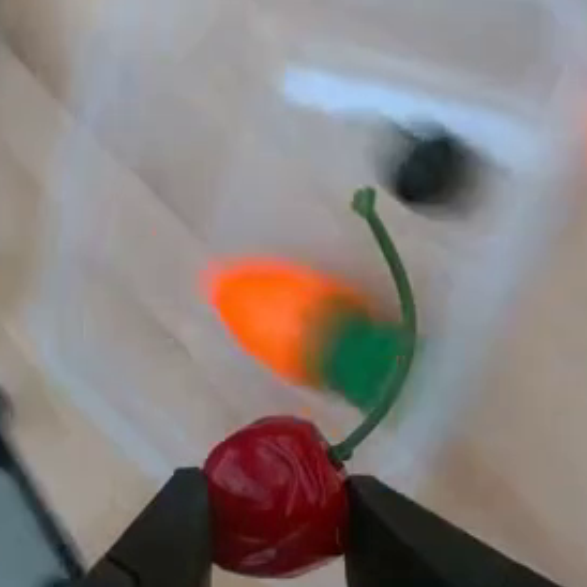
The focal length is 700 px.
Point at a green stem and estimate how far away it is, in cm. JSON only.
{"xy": [363, 202], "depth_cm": 24.2}
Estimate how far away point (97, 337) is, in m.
0.368
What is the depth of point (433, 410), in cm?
23.3
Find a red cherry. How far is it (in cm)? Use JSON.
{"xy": [277, 478], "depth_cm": 10.5}
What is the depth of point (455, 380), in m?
0.227
